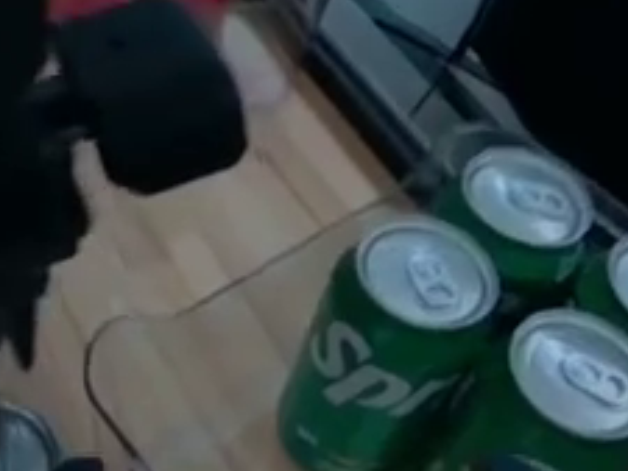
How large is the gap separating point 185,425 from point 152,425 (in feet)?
0.053

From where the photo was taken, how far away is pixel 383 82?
2.011 ft

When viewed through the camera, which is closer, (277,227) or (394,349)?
(394,349)

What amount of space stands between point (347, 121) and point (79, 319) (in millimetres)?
236

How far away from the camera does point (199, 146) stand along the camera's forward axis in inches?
9.43

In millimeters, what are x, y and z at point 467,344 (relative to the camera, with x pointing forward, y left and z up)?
(347, -56, -41)

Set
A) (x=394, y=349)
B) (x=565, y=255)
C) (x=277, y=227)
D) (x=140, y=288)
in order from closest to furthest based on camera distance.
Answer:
1. (x=394, y=349)
2. (x=565, y=255)
3. (x=140, y=288)
4. (x=277, y=227)

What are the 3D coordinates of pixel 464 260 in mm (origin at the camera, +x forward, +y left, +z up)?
(362, -56, -10)

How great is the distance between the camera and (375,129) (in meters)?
0.590

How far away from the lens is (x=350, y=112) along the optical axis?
1.979 feet

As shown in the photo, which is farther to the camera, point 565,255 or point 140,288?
point 140,288

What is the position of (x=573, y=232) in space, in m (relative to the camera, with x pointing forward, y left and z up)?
(0.388, -0.103, 0.000)

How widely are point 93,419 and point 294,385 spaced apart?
97 mm

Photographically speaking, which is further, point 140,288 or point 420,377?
point 140,288

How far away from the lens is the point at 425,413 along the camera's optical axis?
37.4 cm

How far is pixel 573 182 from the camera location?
0.408 meters

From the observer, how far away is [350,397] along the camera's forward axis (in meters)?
0.369

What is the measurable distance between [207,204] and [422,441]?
0.667 ft

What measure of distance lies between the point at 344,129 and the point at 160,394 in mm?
238

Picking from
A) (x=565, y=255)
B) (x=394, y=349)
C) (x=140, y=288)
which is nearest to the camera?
(x=394, y=349)

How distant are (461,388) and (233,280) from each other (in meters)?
0.169

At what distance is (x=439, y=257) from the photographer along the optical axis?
36.0cm

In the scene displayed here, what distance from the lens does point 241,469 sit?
0.418 meters
